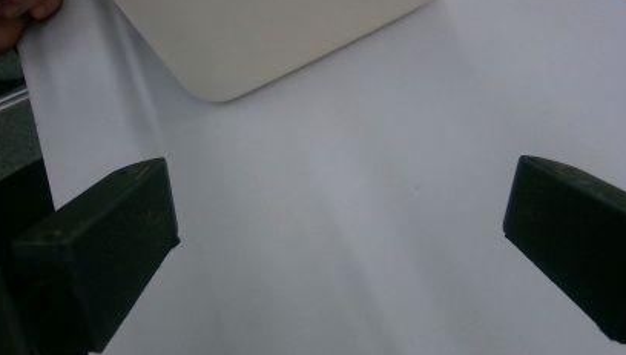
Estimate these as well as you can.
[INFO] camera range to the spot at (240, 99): 27.3 cm
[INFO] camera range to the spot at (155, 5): 16.5 cm
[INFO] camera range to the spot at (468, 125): 24.8 cm
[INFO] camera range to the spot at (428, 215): 22.8 cm
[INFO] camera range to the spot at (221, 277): 22.7 cm
